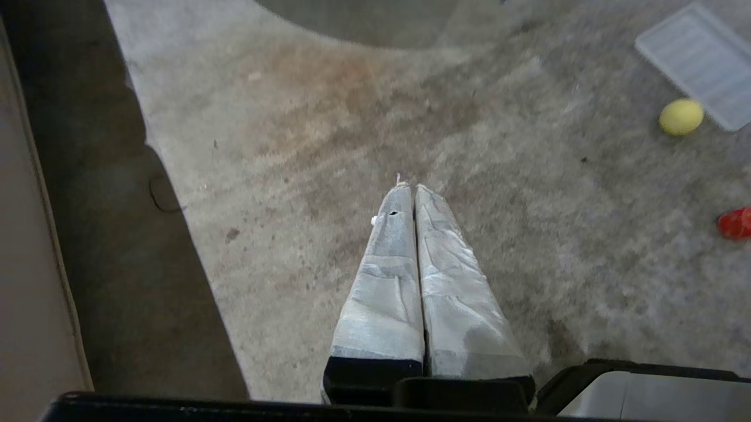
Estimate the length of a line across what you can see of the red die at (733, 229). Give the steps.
True size ≈ 5.2 cm
Opposite edges: (733, 210), (733, 240)
Apparent size = 240 - 210 = 30 px
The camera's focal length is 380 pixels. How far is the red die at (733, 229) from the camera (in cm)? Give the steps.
Distance from the camera = focal length × true size / apparent size = 380 × 5.2 / 30 = 65.9 cm
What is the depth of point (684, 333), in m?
0.627
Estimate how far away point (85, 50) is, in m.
0.820
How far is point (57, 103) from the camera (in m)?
0.780
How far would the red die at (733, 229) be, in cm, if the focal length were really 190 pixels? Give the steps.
Distance from the camera = focal length × true size / apparent size = 190 × 5.2 / 30 = 32.9 cm
